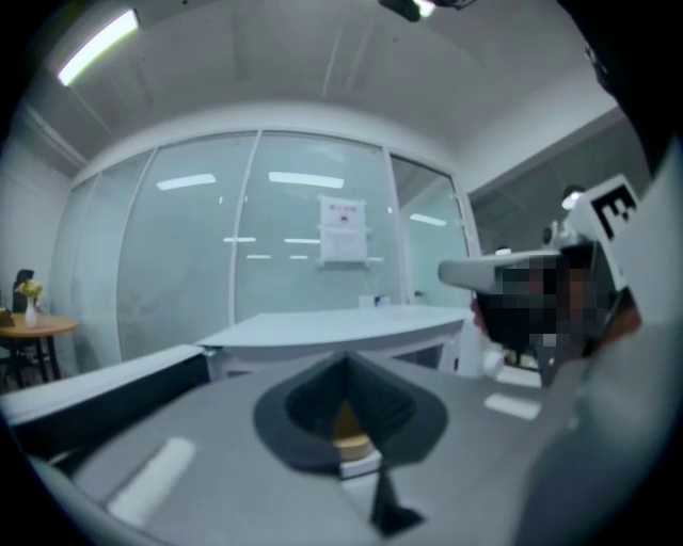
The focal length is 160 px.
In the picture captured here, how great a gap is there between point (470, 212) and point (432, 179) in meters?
0.546

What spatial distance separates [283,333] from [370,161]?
1.448 meters

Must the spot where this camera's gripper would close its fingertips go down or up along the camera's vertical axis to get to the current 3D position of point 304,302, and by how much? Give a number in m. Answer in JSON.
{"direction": "down", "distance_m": 0.111}

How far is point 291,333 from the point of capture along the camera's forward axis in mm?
187

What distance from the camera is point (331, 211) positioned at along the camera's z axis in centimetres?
100.9

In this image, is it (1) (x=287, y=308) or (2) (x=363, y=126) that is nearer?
(1) (x=287, y=308)

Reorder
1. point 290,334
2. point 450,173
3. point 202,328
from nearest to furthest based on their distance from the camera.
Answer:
point 290,334 → point 202,328 → point 450,173

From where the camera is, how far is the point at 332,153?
1089mm

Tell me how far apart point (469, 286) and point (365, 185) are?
3.991 ft

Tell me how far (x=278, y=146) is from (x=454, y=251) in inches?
72.93

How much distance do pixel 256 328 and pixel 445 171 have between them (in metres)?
2.131

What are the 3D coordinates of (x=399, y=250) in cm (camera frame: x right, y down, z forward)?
(39.8, -16.8, 108.8)

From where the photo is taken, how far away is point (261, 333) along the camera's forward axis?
0.189 m

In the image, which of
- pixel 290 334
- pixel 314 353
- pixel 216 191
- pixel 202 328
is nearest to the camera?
pixel 314 353

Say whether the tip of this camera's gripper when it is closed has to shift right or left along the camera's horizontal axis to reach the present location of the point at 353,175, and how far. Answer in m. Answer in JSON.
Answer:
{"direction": "right", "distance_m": 0.074}

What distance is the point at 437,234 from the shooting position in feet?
4.991

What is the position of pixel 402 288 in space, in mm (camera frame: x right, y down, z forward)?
(407, 100, 1053)

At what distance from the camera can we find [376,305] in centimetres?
78.3

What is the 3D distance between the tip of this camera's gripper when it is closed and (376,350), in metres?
0.072

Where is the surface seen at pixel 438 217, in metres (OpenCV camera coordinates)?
(1.031, -0.618, 1.545)

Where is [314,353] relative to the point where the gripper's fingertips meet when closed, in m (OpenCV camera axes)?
(-0.037, 0.027, 0.041)

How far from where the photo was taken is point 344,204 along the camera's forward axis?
1.042 metres

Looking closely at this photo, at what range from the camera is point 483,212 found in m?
1.785

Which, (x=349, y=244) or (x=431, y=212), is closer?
(x=349, y=244)

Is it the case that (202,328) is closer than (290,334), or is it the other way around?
(290,334)

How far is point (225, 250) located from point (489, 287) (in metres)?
1.081

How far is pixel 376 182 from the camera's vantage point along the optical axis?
3.777 ft
